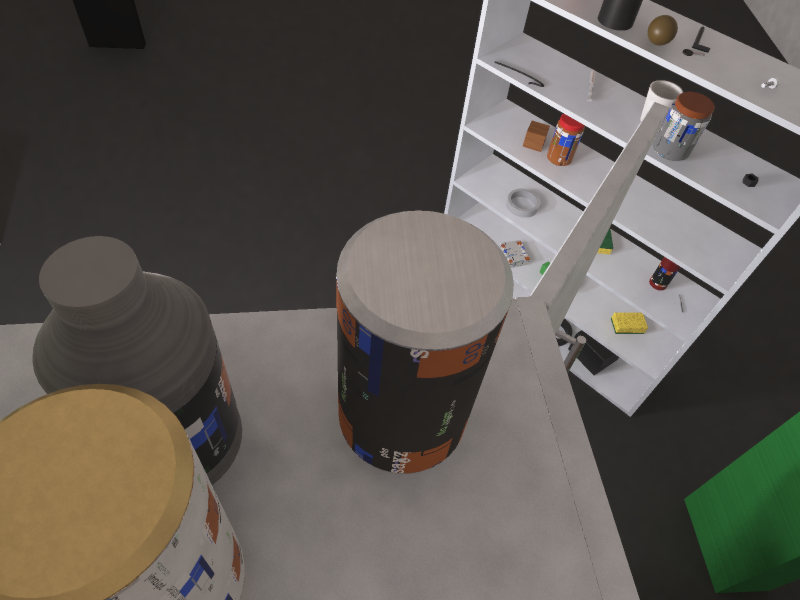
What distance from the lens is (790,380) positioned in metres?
1.967

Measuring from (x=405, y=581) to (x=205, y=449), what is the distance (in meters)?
0.106

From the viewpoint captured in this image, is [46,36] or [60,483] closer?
[60,483]

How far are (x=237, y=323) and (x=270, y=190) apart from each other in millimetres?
2051

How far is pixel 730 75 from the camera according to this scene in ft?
3.801

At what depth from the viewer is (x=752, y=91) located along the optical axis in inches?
44.53

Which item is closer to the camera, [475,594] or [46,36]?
[475,594]

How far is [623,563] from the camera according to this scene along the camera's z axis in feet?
0.929

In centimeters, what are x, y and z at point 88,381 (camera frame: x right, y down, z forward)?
(-10.7, 2.8, 20.8)

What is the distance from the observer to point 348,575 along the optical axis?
27.2 cm

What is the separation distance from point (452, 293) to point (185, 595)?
0.432 feet

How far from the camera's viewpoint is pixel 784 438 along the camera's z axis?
131.1 centimetres

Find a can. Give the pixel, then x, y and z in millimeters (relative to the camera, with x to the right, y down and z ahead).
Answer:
(415, 334), at (5, 12, 206)

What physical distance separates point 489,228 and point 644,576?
1086 mm

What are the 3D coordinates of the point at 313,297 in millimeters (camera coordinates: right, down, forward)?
(-288, -8, 2026)

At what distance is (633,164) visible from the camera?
0.459 meters

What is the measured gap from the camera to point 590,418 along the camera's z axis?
72.11 inches

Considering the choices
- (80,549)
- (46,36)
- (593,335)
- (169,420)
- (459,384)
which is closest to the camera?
(80,549)
